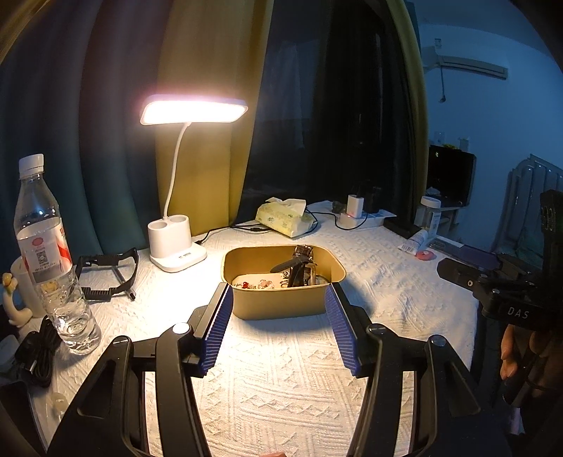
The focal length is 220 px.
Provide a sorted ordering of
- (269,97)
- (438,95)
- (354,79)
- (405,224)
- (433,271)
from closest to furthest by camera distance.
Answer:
1. (433,271)
2. (405,224)
3. (269,97)
4. (354,79)
5. (438,95)

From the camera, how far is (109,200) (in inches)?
13.01

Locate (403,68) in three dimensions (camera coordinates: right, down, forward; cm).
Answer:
(66.5, -86.2, 77.2)

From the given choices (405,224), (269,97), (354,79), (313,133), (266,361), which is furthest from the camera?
(354,79)

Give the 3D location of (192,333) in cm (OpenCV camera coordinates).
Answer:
(-3.3, 4.0, 7.1)

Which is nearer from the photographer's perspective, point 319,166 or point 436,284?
point 436,284

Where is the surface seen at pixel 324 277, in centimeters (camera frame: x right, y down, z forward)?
(7.4, 7.7, 33.9)

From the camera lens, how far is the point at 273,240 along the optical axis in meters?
0.50

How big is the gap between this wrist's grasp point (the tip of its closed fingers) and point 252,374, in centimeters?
12.9

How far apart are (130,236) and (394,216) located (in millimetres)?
719

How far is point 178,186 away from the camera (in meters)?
0.43

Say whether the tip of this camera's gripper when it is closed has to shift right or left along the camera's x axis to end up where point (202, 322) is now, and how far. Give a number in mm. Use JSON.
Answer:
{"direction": "left", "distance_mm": 31}

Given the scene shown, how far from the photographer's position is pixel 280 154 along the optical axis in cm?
69.3

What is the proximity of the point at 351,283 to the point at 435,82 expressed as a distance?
2306 millimetres

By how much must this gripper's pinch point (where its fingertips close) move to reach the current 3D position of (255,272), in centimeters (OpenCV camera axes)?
(-3.9, 3.7, 22.6)

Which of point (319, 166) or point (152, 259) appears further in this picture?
point (319, 166)

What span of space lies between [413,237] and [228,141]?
50.4cm

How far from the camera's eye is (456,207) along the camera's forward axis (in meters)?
1.20

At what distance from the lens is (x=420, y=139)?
0.85m

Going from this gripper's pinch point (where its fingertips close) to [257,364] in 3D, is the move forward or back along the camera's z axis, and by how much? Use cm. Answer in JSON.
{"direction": "forward", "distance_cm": 6.8}

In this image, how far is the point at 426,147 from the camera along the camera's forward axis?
33.35 inches

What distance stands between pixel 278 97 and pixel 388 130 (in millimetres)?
656

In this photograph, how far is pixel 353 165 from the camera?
1.06 meters

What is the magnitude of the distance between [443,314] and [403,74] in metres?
1.17

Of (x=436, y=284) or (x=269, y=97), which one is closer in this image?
(x=436, y=284)

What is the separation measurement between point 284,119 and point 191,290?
0.65 metres

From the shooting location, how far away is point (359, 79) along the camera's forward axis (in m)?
0.95
